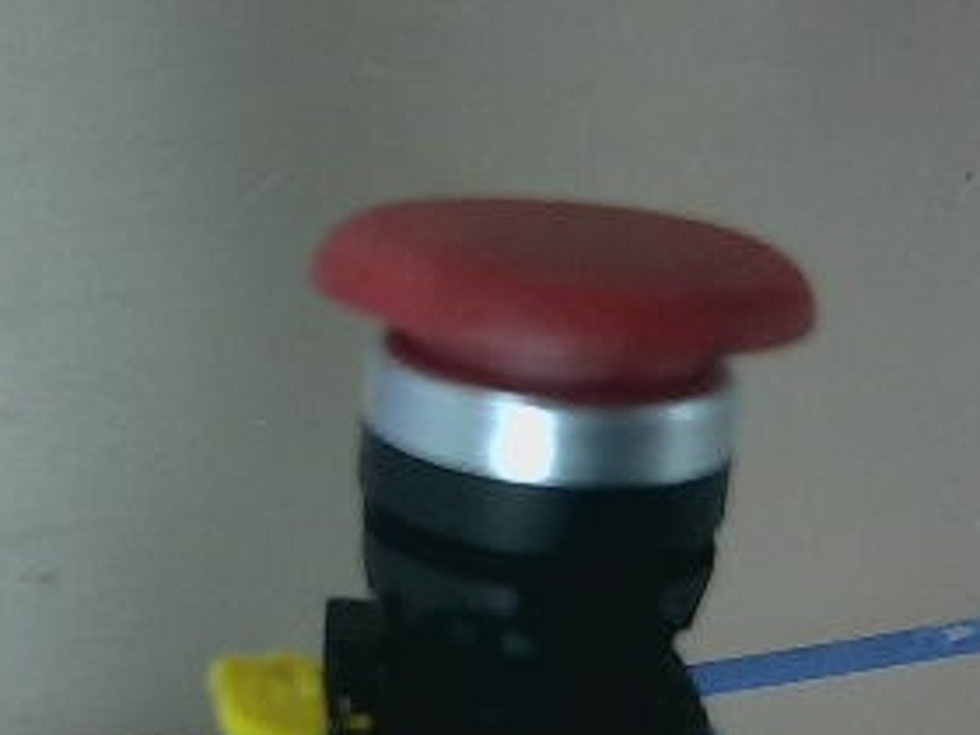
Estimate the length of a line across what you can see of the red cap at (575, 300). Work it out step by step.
Real size ≈ 4.6 cm
Edges: (318, 275), (809, 324)
Size in pixels = √((809 - 318)² + (324 - 275)²) = 493 px
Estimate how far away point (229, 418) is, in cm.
43.3
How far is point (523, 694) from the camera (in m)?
0.138
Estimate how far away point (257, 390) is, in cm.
43.2
